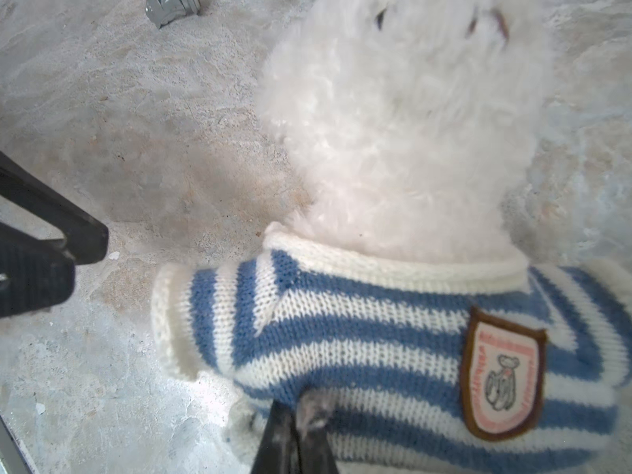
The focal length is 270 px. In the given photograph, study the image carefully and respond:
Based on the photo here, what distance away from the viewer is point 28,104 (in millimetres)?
251

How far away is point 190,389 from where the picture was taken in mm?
163

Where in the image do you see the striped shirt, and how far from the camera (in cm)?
[373, 340], 8.5 cm

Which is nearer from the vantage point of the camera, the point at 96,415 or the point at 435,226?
the point at 435,226

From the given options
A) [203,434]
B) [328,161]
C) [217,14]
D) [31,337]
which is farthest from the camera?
[217,14]

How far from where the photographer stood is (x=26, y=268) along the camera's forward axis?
0.223 ft

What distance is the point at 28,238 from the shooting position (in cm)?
6.9

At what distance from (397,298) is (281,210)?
12.8 cm

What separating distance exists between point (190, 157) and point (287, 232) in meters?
0.16

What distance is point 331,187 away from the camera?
10.8cm

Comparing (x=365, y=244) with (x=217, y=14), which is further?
(x=217, y=14)

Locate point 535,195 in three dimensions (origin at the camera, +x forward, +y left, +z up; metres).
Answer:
(0.192, -0.141, 0.024)

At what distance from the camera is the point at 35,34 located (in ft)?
0.92

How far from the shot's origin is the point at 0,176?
0.08m

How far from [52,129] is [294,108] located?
277 millimetres

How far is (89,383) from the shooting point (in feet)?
0.55

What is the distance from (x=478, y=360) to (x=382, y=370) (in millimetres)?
31

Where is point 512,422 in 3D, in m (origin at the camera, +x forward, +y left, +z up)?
(0.090, -0.063, -0.057)
